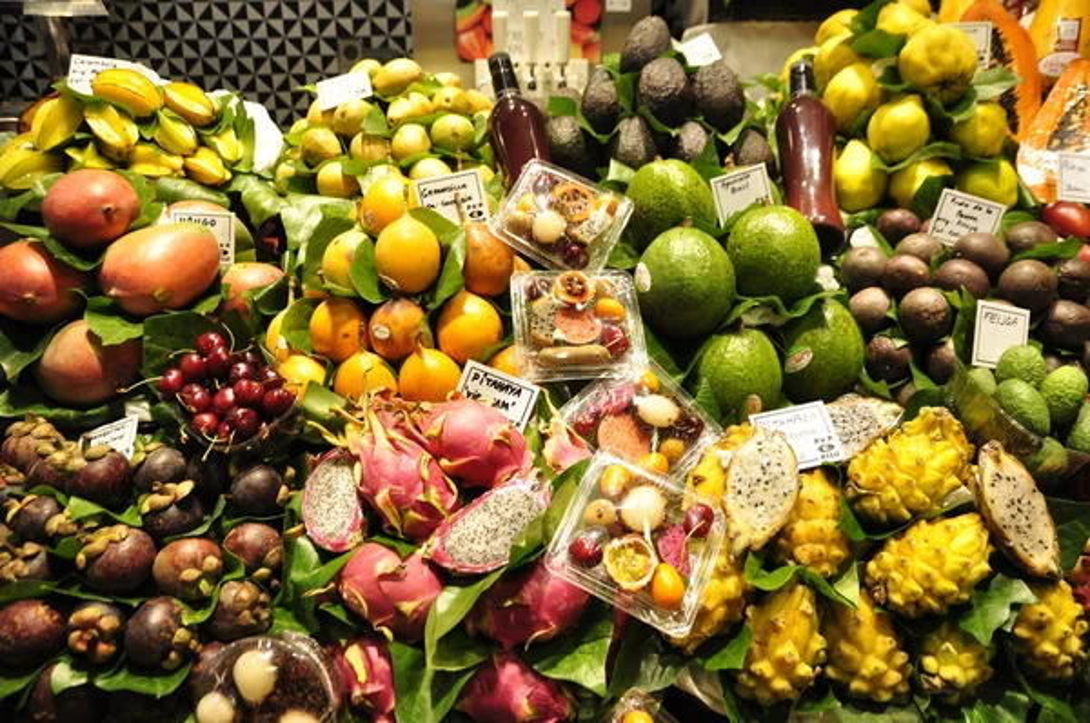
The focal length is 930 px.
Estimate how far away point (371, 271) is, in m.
0.972
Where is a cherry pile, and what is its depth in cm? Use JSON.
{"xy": [226, 389], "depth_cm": 85.9}
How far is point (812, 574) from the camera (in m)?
0.798
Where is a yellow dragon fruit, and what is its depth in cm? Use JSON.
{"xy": [911, 469], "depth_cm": 82.1}
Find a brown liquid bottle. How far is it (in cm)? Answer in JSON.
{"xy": [809, 157], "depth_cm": 118.7}
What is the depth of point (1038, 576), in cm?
82.7
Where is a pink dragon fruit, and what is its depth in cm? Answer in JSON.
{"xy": [402, 480], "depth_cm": 80.9}
